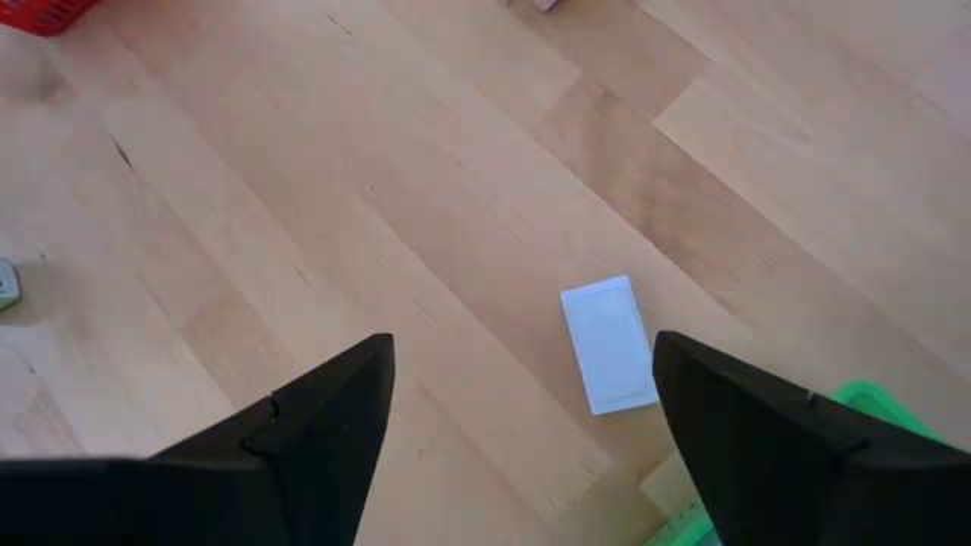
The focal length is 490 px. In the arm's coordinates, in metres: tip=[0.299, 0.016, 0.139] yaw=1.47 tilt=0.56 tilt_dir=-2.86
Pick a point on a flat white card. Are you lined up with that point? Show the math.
Flat white card: at (610, 345)
Where the gripper would land: (571, 350)
Gap right in the image ~ 0.020 m
Gap up in the image ~ 0.003 m
Image right, in the arm's axes = (cos(yaw), sin(yaw)) = (cos(1.47), sin(1.47)) = (0.101, 0.995)
Image up, in the arm's axes = (-sin(yaw), cos(yaw)) = (-0.995, 0.101)
Move = gap right * image right + gap up * image up = 0.020 * (0.101, 0.995) + 0.003 * (-0.995, 0.101) = (-0.001, 0.020) m
Target = tip + move = (0.299, 0.016) + (-0.001, 0.020) = (0.298, 0.036) m
Length of the move = sqrt((-0.001)**2 + 0.020**2) = 0.02002 m
Lined up (within 0.02 m)? 0.02002 >= 0.02, so no
